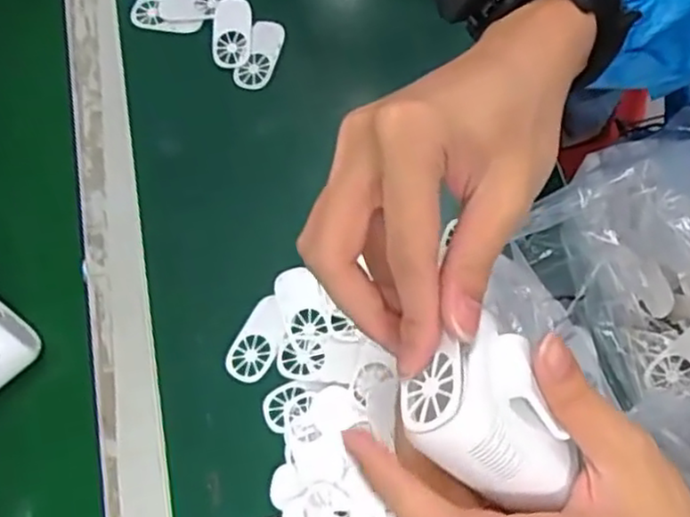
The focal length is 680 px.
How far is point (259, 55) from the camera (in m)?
0.51
